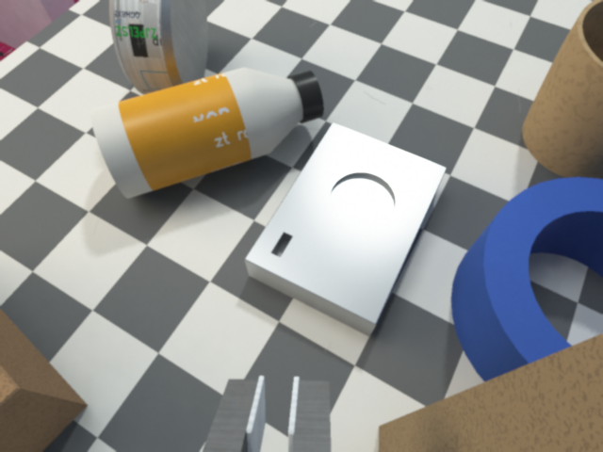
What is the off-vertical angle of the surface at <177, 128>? 54 deg
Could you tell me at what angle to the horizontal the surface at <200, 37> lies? 90 deg
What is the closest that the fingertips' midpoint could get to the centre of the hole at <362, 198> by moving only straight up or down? 12 centimetres
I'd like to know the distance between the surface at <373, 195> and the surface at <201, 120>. 10 centimetres
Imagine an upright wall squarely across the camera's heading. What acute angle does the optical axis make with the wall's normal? 62 deg
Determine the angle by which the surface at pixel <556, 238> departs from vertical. 0 deg
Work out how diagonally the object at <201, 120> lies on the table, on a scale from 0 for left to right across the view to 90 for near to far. 22 deg
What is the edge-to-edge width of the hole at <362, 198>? 4 centimetres
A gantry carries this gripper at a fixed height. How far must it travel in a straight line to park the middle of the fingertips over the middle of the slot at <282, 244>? 9 centimetres
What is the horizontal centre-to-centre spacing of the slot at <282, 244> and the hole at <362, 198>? 5 centimetres
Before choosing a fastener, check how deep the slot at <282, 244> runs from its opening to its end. 1 centimetre
